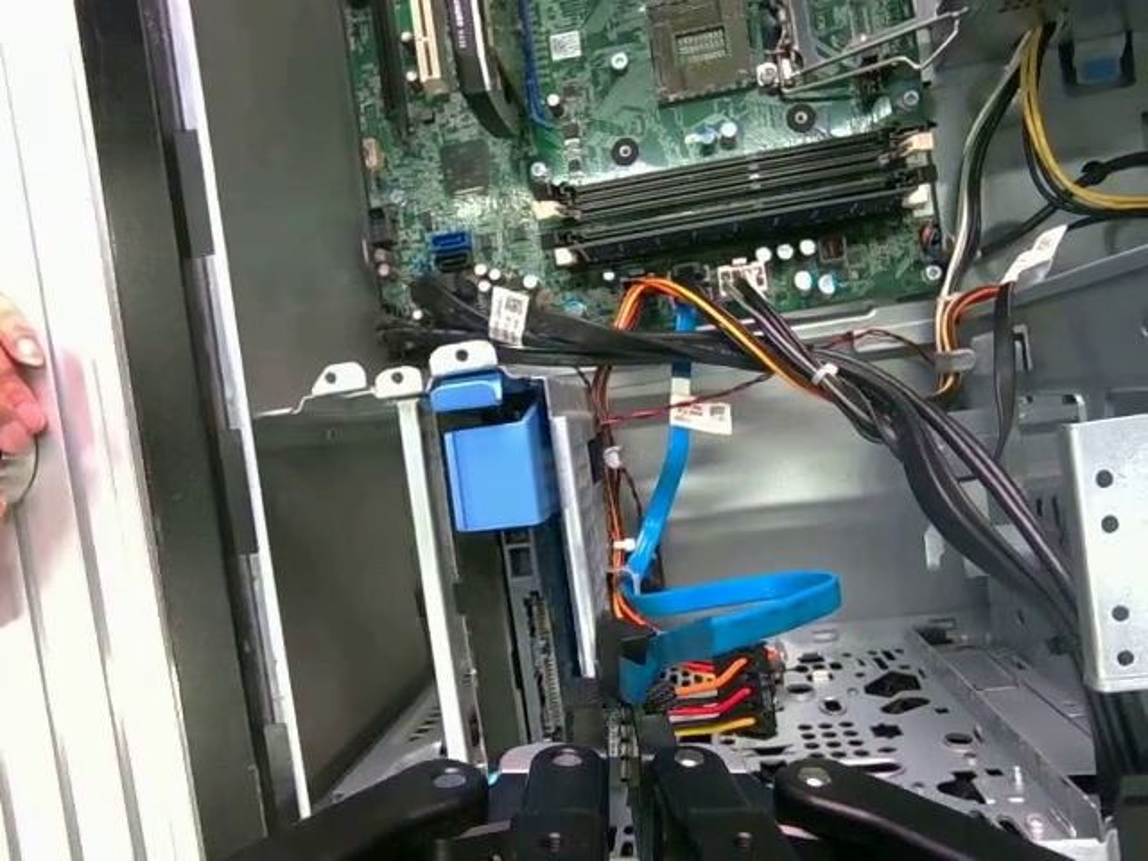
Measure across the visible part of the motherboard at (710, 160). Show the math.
Actual size: about 24.3 cm
Edge pixels: (365, 160), (930, 160)
Size in pixels = 930 - 365 = 565 px
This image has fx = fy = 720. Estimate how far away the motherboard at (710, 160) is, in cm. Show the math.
Depth = focal length * actual size / size in pixels = 720 * 24.3 / 565 = 31.0 cm
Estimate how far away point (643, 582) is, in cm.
27.0
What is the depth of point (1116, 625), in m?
0.16
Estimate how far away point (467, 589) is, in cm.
18.9
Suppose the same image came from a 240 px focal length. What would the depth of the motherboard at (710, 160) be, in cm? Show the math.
Depth = focal length * actual size / size in pixels = 240 * 24.3 / 565 = 10.3 cm
